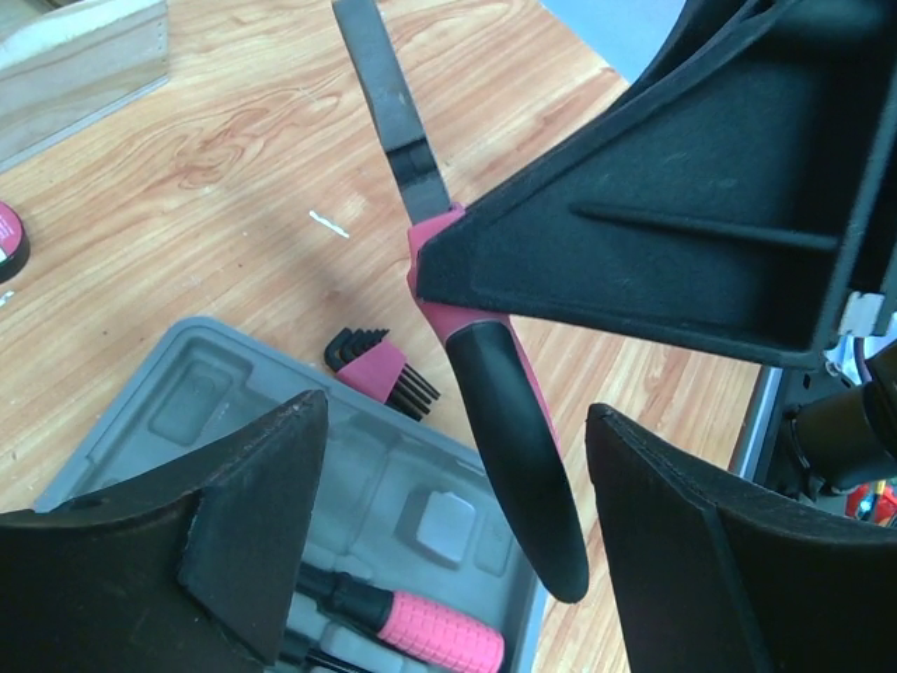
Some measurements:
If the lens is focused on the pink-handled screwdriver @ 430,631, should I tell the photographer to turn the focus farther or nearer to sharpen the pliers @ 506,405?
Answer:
nearer
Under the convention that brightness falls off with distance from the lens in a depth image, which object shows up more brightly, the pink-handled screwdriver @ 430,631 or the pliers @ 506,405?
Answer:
the pliers
